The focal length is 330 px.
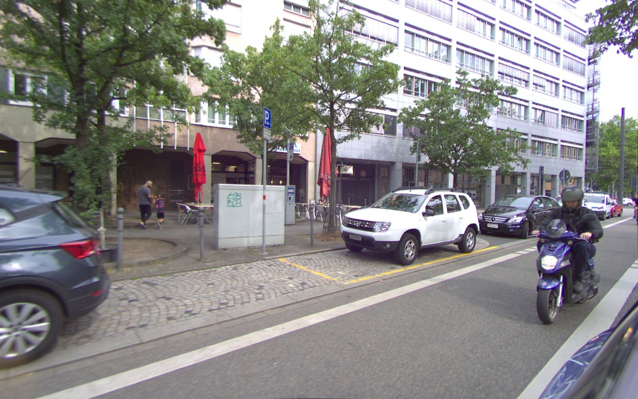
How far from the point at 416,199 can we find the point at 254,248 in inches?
196

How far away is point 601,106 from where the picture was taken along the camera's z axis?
1553 inches

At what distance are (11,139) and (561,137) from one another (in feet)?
155

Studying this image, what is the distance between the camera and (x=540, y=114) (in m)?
34.6

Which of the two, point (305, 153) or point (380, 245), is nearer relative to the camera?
point (380, 245)

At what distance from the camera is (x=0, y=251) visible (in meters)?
2.74

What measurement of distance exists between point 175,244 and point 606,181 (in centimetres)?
10172

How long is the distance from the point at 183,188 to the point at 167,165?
1610mm

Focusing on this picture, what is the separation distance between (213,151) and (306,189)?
6.40 m

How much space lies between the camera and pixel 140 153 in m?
19.0

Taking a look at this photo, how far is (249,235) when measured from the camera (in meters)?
8.04

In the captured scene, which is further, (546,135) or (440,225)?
(546,135)

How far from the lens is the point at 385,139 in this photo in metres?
24.4

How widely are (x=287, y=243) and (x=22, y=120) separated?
14.2m

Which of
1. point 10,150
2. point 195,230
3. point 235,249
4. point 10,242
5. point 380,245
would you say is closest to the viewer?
point 10,242

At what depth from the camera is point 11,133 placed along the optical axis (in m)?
14.4

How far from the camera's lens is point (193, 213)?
525 inches

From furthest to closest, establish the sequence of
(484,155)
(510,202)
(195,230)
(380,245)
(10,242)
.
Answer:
1. (484,155)
2. (510,202)
3. (195,230)
4. (380,245)
5. (10,242)

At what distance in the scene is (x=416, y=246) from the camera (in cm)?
729

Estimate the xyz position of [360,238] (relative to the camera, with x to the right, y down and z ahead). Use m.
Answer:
(1.01, 0.93, 7.39)

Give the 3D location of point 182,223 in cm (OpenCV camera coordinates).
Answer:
(-519, 105, 1299)

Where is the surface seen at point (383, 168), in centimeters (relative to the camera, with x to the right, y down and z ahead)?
(602, -230, 2872)

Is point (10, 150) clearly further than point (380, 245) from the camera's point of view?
Yes
